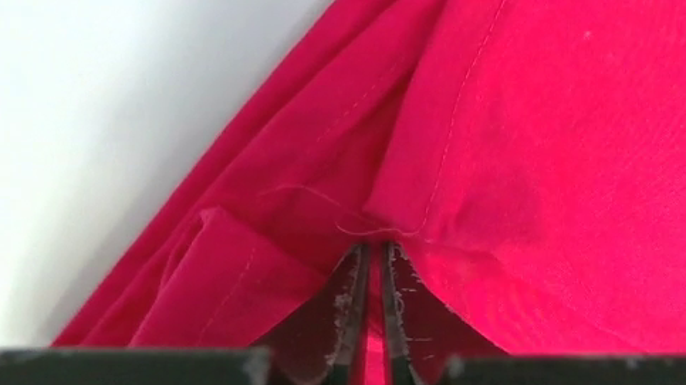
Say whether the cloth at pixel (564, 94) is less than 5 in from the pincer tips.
Yes.
